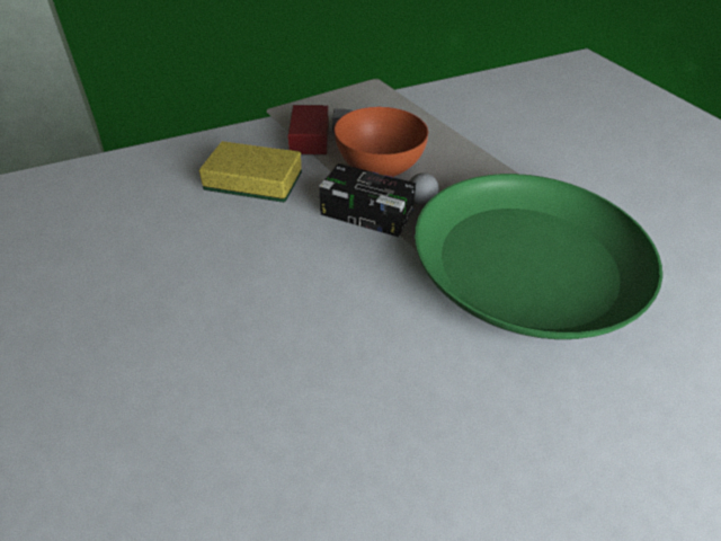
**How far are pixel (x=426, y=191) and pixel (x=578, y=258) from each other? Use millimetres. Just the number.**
193

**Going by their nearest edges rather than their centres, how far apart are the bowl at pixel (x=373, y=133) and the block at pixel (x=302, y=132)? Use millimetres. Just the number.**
24

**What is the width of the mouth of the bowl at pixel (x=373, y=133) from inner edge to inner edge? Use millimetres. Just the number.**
119

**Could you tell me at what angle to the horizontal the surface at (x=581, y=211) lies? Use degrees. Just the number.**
37

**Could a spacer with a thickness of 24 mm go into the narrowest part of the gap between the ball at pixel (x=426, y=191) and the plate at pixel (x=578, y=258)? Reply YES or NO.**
NO

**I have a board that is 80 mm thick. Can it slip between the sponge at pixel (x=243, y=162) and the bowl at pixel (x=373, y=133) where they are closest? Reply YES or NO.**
NO

